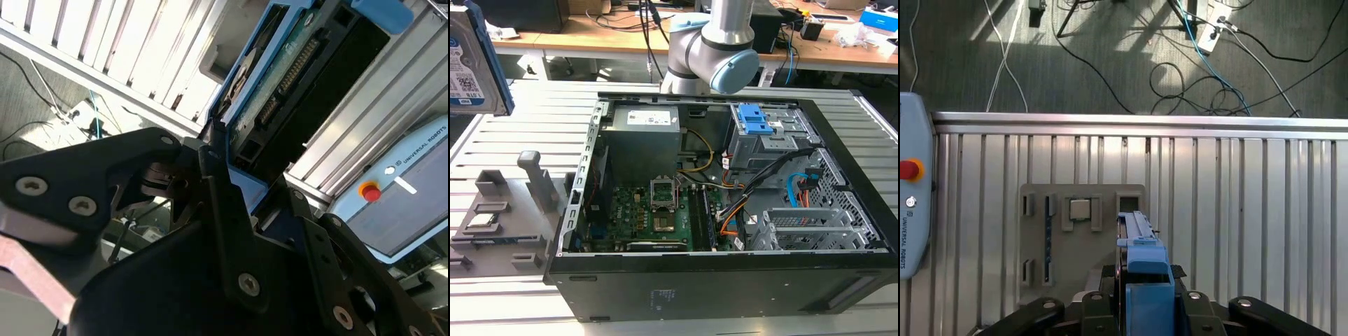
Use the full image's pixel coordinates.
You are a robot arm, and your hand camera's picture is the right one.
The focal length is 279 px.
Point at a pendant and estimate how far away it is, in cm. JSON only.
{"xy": [911, 209], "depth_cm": 43.2}
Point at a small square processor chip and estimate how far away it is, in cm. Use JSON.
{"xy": [1081, 208], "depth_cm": 45.1}
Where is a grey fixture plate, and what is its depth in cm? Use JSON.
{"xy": [1082, 269], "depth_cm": 45.6}
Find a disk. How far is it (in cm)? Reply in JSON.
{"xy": [1142, 269], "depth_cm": 12.2}
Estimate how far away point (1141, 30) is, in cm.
132.5
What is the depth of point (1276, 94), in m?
1.33
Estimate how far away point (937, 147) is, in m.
0.48
